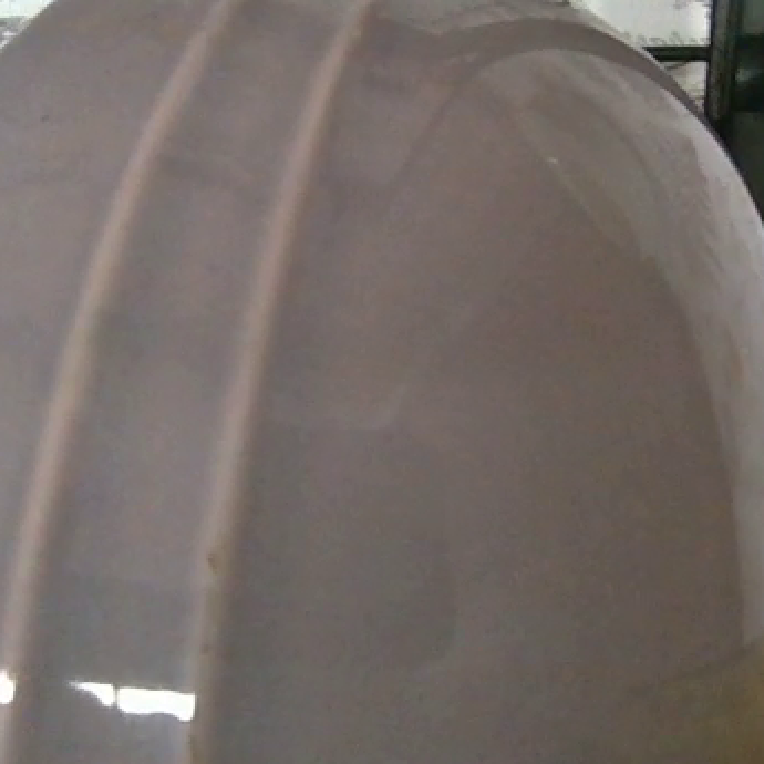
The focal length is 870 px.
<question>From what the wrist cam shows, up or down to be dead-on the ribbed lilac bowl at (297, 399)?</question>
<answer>Up.</answer>
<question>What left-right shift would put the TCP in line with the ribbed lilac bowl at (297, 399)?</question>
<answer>Left: 0.005 meters.</answer>
